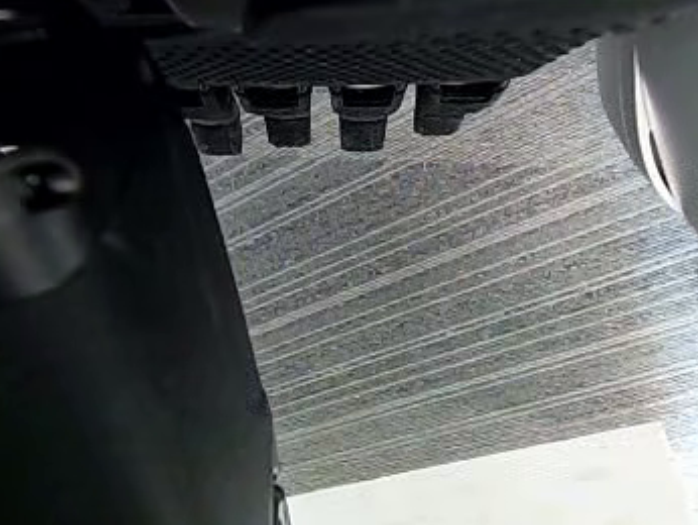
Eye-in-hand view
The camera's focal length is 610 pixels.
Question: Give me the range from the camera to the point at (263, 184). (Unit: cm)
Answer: 70.5 centimetres

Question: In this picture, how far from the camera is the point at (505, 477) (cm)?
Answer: 71.4 centimetres

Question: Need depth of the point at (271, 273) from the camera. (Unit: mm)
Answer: 743 millimetres

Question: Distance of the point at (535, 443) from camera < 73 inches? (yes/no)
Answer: Yes

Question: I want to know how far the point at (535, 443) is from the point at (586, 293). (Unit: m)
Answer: 0.202 metres

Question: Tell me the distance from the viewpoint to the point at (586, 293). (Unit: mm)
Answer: 670 millimetres

